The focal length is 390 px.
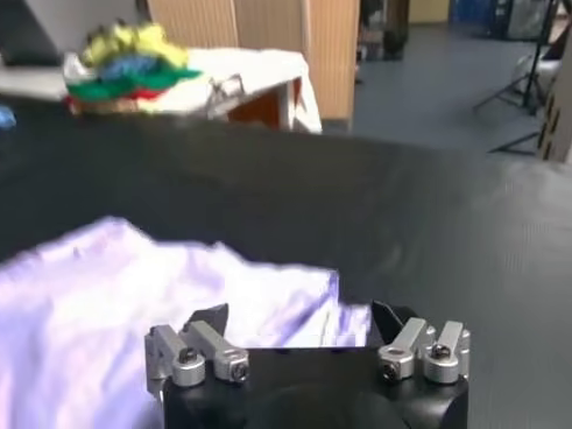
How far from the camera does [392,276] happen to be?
0.344 m

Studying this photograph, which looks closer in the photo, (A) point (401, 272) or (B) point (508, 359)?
(B) point (508, 359)

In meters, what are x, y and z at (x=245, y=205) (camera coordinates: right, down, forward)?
(-0.052, -0.011, 0.487)

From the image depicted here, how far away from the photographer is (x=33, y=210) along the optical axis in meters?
0.538

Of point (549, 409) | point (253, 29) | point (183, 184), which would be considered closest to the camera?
point (549, 409)

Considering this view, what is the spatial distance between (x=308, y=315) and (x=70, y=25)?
415.0 cm

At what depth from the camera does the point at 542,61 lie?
9.804ft

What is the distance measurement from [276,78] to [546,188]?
86.2cm

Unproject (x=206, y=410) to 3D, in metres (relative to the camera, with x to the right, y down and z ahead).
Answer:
(-0.026, 0.065, 0.126)

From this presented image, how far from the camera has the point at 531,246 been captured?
35.6 centimetres

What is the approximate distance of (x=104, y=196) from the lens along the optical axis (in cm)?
55.5

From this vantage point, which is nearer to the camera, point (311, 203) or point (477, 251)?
point (477, 251)

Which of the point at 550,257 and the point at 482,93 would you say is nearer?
the point at 550,257

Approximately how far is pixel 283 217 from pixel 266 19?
2070 millimetres

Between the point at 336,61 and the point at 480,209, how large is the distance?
2208 millimetres

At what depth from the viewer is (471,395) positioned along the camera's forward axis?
0.782 ft

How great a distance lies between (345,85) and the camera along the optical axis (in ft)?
8.549

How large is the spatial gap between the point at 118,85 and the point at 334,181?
0.619 meters

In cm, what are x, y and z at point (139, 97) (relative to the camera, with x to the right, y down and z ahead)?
(-32.7, -26.0, 85.4)

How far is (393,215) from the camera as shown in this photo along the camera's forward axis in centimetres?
43.1

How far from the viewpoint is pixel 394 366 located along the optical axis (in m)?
0.140

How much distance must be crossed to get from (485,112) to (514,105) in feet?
1.041

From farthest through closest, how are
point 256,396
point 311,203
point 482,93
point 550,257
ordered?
point 482,93 > point 311,203 > point 550,257 > point 256,396
